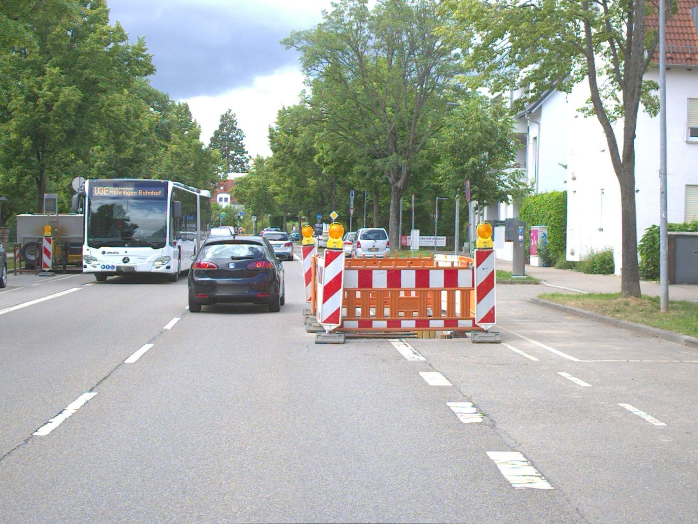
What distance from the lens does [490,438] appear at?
36.8 feet

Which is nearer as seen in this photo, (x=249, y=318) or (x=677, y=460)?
(x=677, y=460)

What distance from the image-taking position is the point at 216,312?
28103 mm

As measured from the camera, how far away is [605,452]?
1062cm

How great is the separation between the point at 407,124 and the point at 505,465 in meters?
70.0

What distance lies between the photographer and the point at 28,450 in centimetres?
1050

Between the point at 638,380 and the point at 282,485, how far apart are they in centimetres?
745

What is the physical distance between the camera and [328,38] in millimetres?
79650

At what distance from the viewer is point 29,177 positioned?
192 feet

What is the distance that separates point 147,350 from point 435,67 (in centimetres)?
6181

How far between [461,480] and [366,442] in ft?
5.96

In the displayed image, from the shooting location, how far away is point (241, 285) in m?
27.3

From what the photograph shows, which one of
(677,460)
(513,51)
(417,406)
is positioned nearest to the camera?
(677,460)

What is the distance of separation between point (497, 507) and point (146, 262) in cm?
3474

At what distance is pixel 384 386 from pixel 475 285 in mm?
6128

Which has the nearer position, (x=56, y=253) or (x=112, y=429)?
(x=112, y=429)

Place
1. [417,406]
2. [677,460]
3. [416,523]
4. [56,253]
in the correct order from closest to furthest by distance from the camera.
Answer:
1. [416,523]
2. [677,460]
3. [417,406]
4. [56,253]

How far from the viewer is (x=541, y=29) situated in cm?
2642

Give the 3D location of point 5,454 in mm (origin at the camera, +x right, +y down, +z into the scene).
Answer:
(-2376, 1322, 10322)

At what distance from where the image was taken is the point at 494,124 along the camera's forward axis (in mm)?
49617

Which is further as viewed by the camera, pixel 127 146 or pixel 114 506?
pixel 127 146

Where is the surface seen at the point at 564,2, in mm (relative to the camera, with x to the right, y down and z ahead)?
(4162, -4977, 28914)

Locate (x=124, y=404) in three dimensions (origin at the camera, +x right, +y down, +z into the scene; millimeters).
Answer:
(-1999, 1262, 13326)
